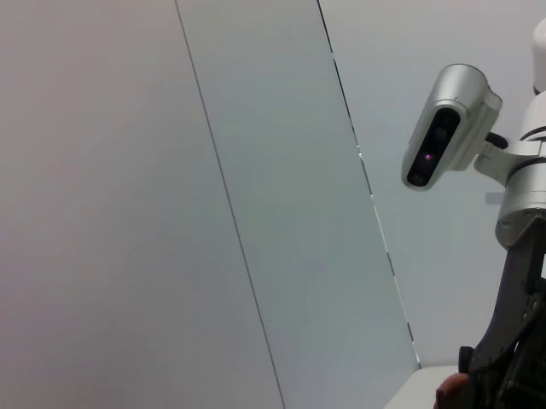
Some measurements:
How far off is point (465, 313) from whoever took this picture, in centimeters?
93.3 cm.
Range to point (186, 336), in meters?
Around 0.571 m.
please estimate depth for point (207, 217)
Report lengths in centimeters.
63.6 cm.
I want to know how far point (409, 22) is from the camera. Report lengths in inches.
Roughly 35.6 in.
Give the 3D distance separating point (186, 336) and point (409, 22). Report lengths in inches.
Approximately 26.0 in.
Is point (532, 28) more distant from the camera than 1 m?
No.
